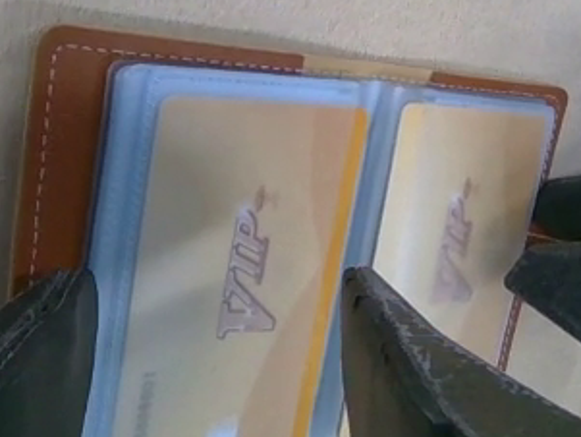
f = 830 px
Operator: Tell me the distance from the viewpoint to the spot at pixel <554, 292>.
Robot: 7.9 in
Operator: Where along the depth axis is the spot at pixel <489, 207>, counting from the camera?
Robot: 8.7 in
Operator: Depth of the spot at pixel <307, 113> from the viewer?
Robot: 6.8 in
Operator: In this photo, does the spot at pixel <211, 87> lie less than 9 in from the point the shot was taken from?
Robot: yes
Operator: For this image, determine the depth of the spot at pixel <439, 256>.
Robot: 8.4 in
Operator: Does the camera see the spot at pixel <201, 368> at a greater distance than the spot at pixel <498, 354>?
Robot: no
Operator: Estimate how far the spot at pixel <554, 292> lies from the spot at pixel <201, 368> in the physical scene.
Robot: 3.4 in
